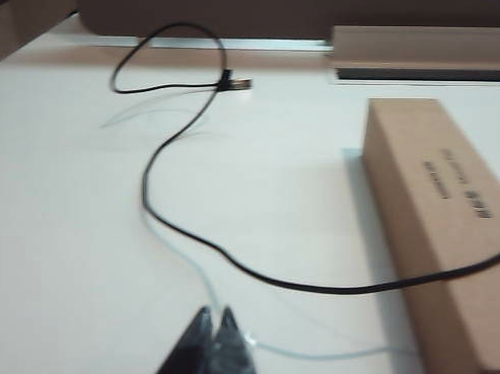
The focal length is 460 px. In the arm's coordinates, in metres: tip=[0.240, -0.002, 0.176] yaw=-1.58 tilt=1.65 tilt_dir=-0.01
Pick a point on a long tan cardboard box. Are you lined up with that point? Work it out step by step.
Long tan cardboard box: pixel (499, 323)
Spot straight below the gripper: below the picture
Error right in the picture ≈ 0.116 m
Error up in the picture ≈ 0.089 m
Picture right, in the arm's axes = (cos(yaw), sin(yaw)) = (cos(-1.58), sin(-1.58)) = (-0.009, -1.000)
Picture up, in the arm's axes = (-sin(yaw), cos(yaw)) = (1.000, -0.009)
Move = error right * picture right + error up * picture up = 0.116 * (-0.009, -1.000) + 0.089 * (1.000, -0.009) = (0.088, -0.117) m
Target = tip + move = (0.240, -0.002) + (0.088, -0.117) = (0.328, -0.119) m
Length of the move = sqrt(0.088^2 + (-0.117)^2) = 0.146 m
Lined up (within 0.02 m)? 0.146 >= 0.02, so no
